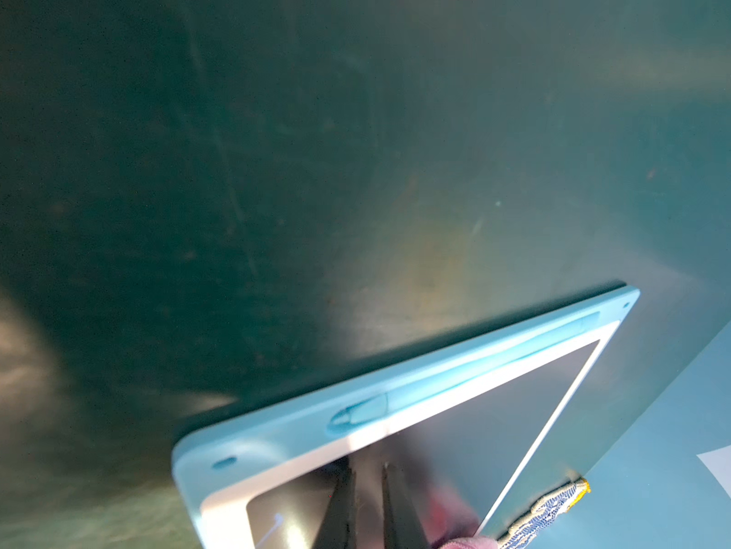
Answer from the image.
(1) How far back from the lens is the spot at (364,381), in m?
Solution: 0.078 m
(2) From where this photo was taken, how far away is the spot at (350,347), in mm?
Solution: 72 mm
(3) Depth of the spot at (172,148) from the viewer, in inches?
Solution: 1.5 in
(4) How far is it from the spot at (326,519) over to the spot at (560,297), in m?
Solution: 0.102 m
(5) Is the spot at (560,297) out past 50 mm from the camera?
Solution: yes
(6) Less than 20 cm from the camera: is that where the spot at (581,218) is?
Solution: yes
